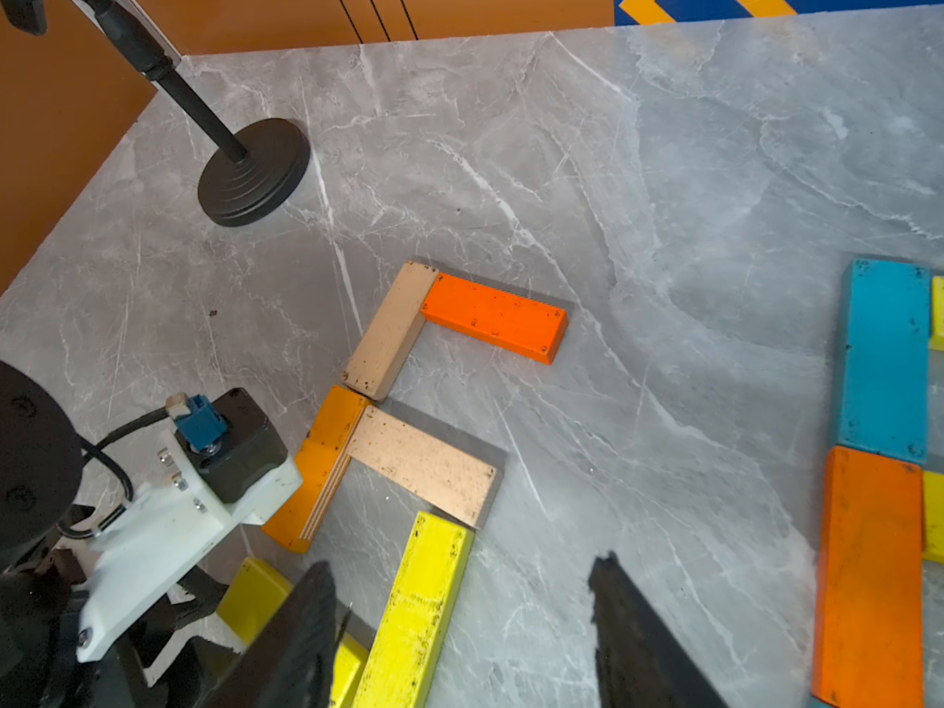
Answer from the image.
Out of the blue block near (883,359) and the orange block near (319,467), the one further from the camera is the orange block.
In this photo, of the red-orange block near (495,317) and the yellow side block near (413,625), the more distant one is the red-orange block.
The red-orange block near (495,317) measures 3.2cm across.
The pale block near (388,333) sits 30.4cm from the camera.
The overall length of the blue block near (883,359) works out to 8.9cm.
